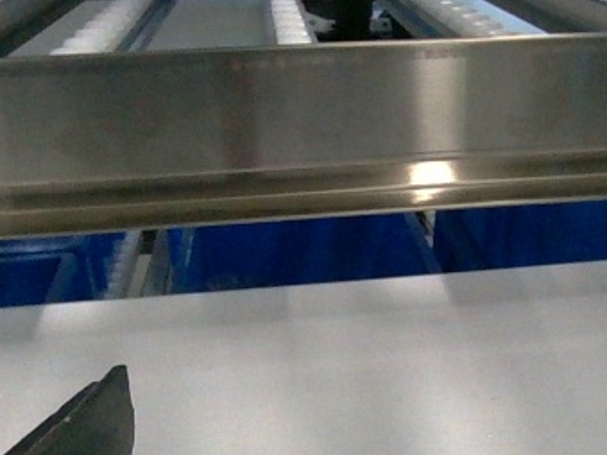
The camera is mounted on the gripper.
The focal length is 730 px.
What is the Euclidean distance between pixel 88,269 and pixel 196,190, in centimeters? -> around 71.5 cm
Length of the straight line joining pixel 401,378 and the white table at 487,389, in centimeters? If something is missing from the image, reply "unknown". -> around 4.9 cm
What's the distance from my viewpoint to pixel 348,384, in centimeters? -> around 40.9 cm
